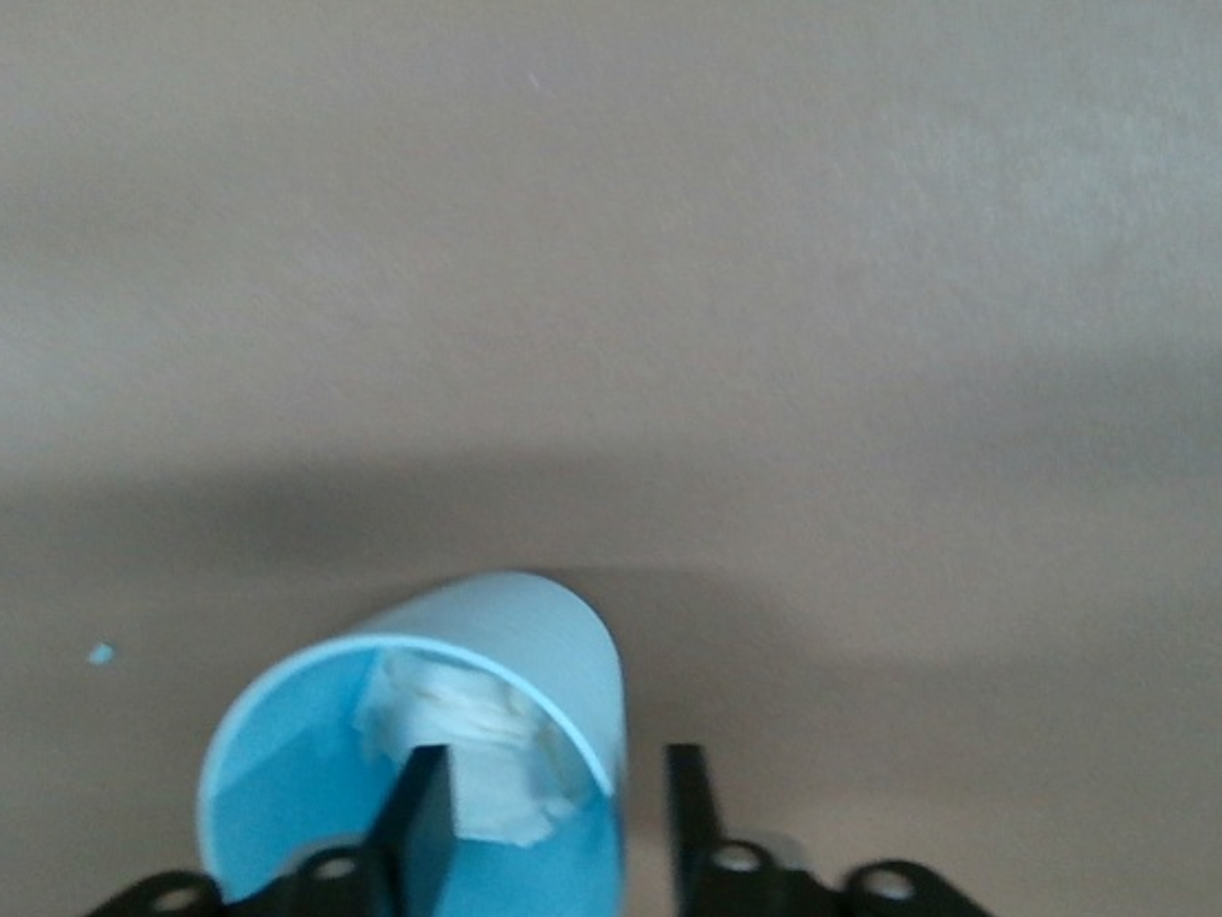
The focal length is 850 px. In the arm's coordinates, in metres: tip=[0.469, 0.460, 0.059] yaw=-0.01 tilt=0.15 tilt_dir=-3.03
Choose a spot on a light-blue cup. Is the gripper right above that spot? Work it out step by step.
Light-blue cup: pixel (528, 915)
Where the gripper would land: (574, 743)
Offset right in the image ≈ -0.006 m
Offset up in the image ≈ -0.026 m
Image right, in the arm's axes = (cos(yaw), sin(yaw)) = (cos(-0.01), sin(-0.01)) = (1.000, -0.010)
Image up, in the arm's axes = (-sin(yaw), cos(yaw)) = (0.010, 1.000)
Move = offset right × image right + offset up × image up = -0.006 × (1.000, -0.010) + (-0.026) × (0.010, 1.000) = (-0.006, -0.026) m
Target = tip + move = (0.469, 0.460) + (-0.006, -0.026) = (0.463, 0.434) m
Distance to move = √((-0.006)² + (-0.026)²) = 0.027 m
Lined up (within 0.02 m)? 0.027 ≥ 0.02, so no
